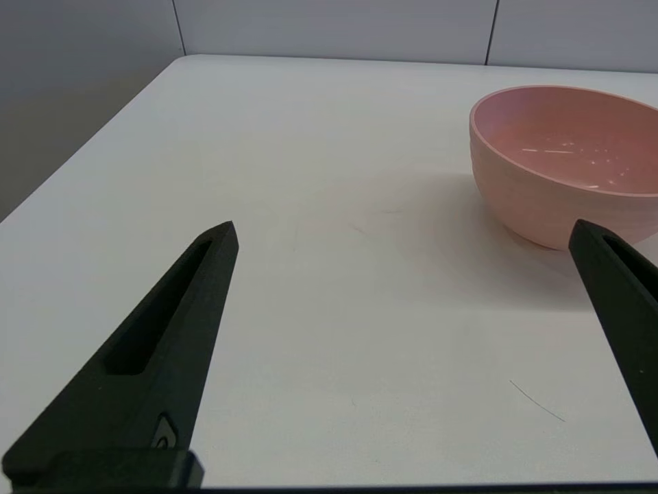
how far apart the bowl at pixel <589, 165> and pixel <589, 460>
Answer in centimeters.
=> Straight line: 22.2 centimeters.
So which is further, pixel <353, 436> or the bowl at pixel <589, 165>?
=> The bowl at pixel <589, 165> is the more distant one.
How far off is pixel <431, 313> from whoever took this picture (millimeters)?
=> About 252 millimeters.
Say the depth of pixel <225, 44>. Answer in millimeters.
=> Around 594 millimeters.
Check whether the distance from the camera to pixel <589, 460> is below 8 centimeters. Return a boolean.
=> false
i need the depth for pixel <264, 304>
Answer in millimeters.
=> About 263 millimeters.
